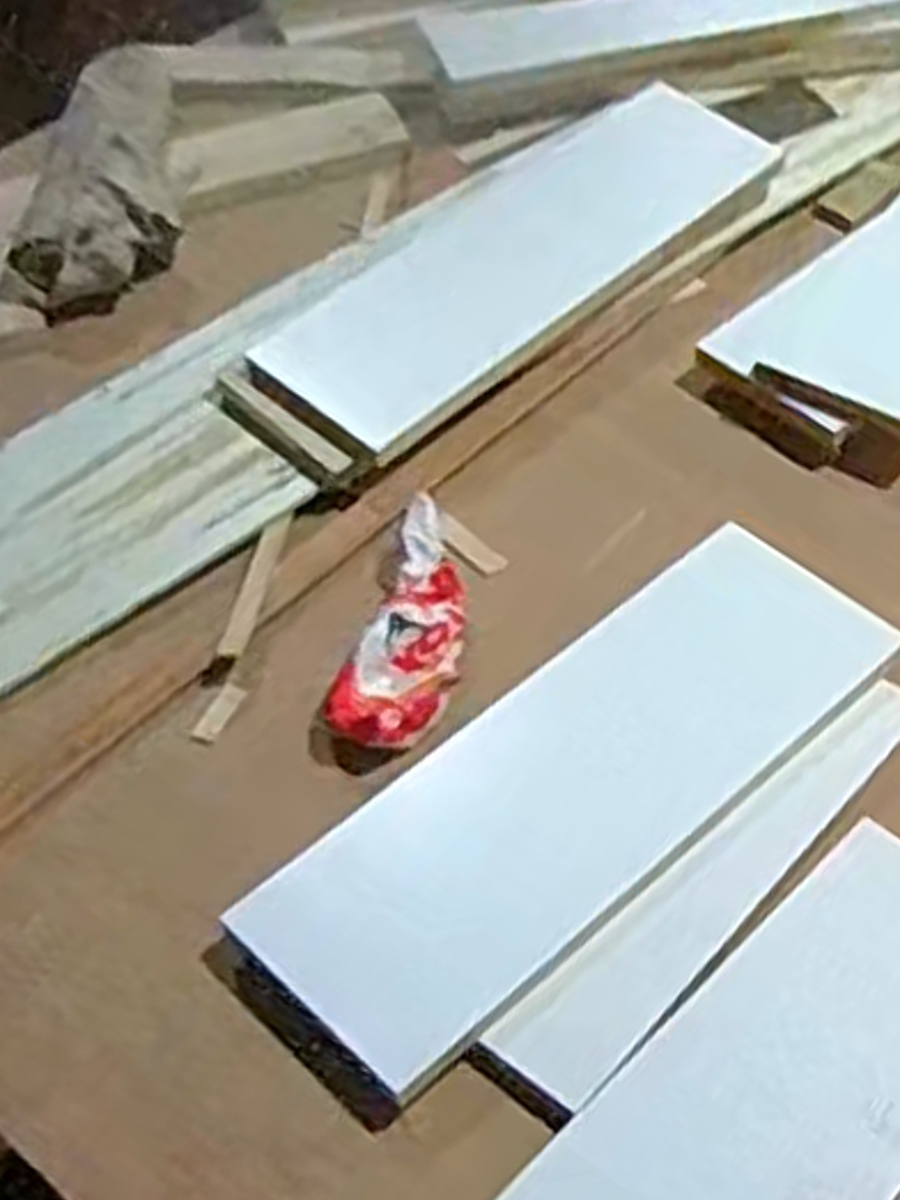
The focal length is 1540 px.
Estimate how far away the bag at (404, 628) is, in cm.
104.9
